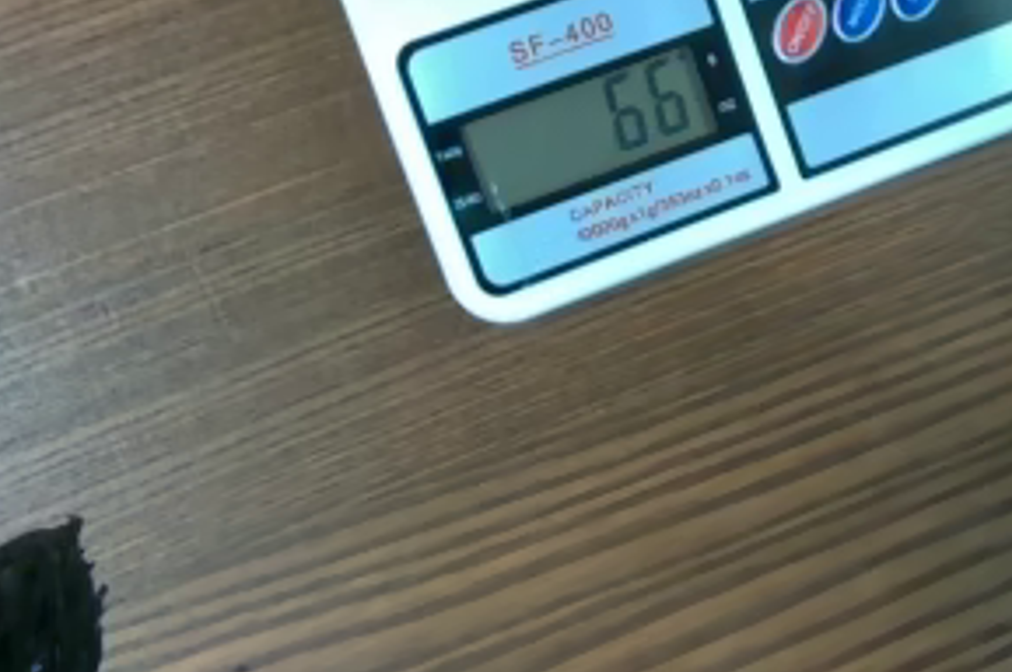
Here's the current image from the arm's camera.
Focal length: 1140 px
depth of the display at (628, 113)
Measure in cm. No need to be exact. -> Approx. 24 cm.
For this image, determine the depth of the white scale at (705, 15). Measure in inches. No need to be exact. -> Approx. 10 in.
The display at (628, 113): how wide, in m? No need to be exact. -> Approx. 0.02 m.
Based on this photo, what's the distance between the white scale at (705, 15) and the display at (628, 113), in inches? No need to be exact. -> Approx. 1 in.
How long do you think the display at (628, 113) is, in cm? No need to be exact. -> Approx. 5 cm.
